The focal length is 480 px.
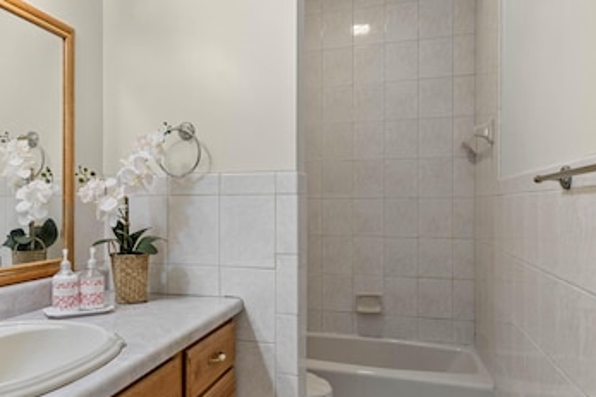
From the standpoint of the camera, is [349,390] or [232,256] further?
[349,390]

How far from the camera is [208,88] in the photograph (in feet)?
5.42

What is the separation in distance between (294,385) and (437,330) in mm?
1711

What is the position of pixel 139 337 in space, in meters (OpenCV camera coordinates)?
(-0.38, 0.33, 1.10)

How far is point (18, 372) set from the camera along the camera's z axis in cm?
108

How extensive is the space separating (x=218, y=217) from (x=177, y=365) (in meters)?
0.58

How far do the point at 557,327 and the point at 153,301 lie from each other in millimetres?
1181

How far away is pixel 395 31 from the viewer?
3101 millimetres

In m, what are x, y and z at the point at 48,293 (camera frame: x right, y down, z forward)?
(-0.80, 0.30, 1.43)

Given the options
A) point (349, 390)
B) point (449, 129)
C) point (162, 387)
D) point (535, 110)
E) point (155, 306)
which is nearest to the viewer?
point (162, 387)

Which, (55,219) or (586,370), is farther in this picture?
(55,219)

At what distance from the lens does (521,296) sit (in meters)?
1.88

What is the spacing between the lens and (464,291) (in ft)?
9.94

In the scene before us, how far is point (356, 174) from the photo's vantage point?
3.18 meters

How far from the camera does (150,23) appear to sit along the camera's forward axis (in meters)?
1.71

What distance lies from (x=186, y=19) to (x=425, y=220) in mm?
1982

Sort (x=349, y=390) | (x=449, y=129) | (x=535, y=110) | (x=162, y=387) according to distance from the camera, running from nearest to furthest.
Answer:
(x=162, y=387) < (x=535, y=110) < (x=349, y=390) < (x=449, y=129)

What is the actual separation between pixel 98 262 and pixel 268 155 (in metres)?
0.74

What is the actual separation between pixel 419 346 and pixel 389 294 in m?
0.34

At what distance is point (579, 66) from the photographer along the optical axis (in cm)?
129

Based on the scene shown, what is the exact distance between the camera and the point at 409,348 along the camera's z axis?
3.00 meters

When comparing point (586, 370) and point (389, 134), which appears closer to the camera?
point (586, 370)

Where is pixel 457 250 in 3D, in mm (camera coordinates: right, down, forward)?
(927, 308, 3037)
